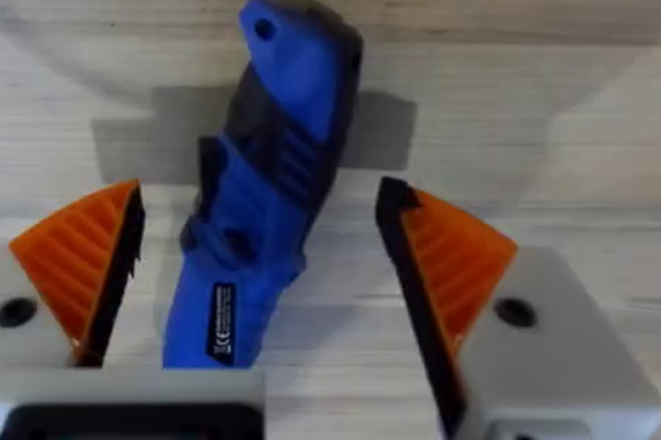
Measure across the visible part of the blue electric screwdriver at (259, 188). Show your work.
Actual size ≈ 4.8 cm
Opposite edges: (201, 171), (321, 207)
Apparent size = √((321 − 201)² + (207 − 171)²) = 125 px
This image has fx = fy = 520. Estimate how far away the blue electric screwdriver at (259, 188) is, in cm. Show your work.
Depth = focal length × actual size / apparent size = 520 × 4.8 / 125 = 20.0 cm
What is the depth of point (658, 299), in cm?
28.2
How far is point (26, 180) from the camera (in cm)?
23.4
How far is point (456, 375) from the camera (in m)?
0.097
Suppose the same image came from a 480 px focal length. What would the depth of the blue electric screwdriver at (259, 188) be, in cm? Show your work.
Depth = focal length × actual size / apparent size = 480 × 4.8 / 125 = 18.4 cm
